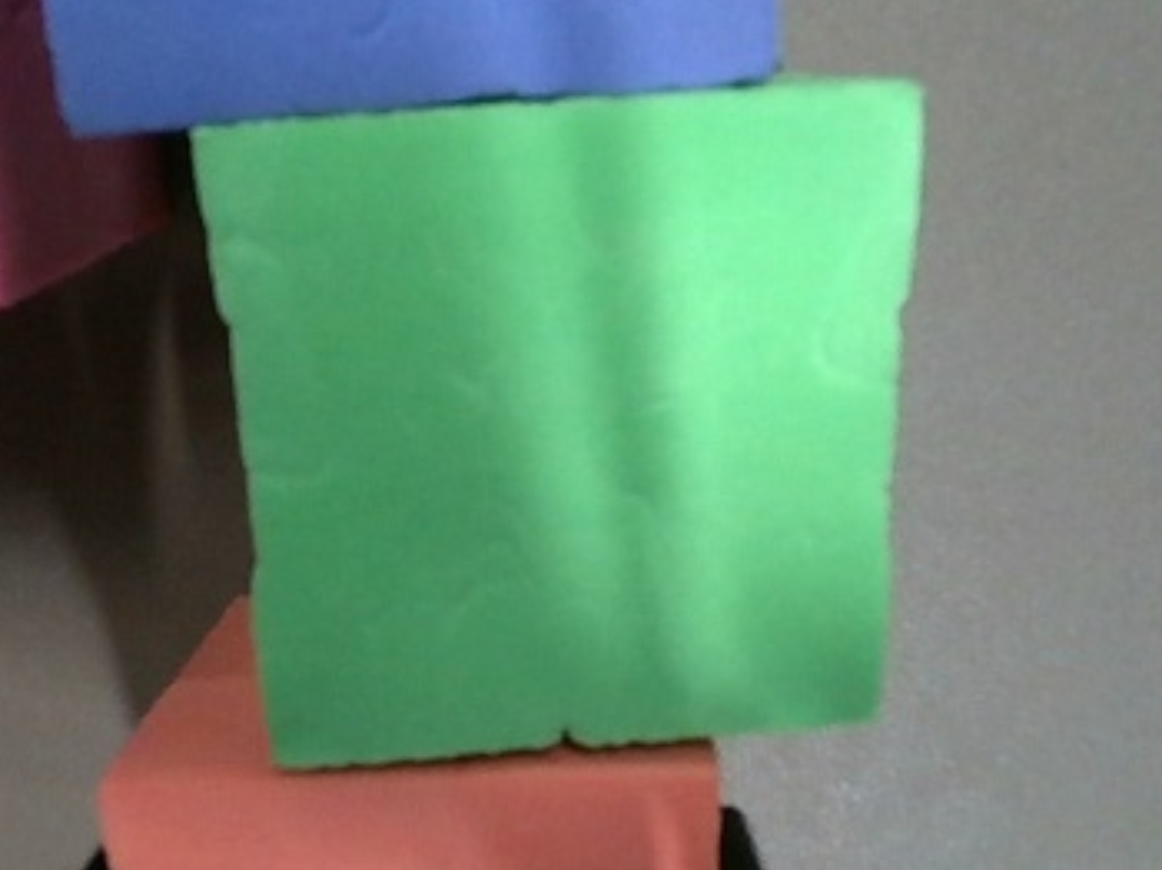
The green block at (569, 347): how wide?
5.4cm
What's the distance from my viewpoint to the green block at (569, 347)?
10.4cm
